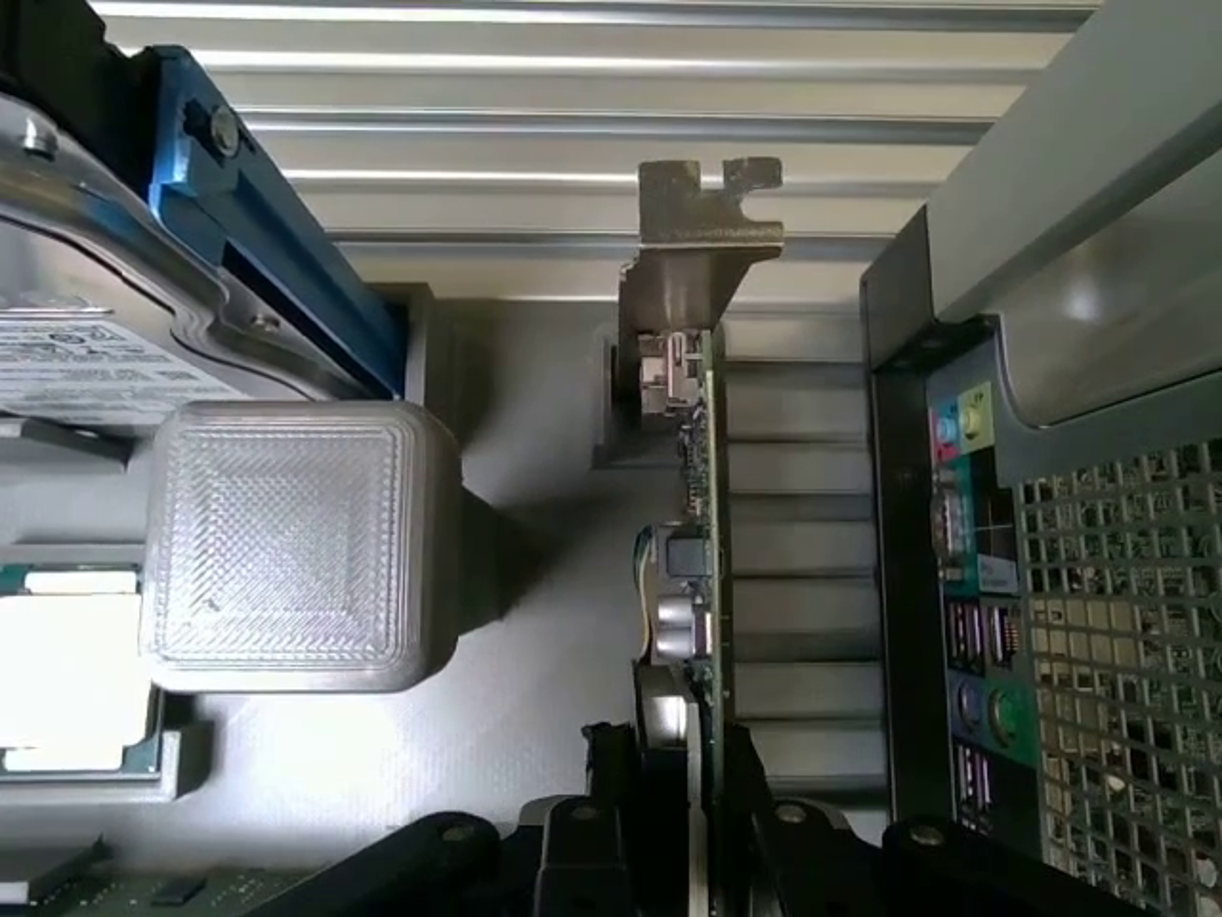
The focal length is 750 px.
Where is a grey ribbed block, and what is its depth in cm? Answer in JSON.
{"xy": [287, 545], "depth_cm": 7.1}
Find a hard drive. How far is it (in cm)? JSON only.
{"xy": [96, 325], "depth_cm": 11.8}
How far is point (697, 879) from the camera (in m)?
0.12
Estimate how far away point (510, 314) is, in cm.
22.5
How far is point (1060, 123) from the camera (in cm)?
12.7
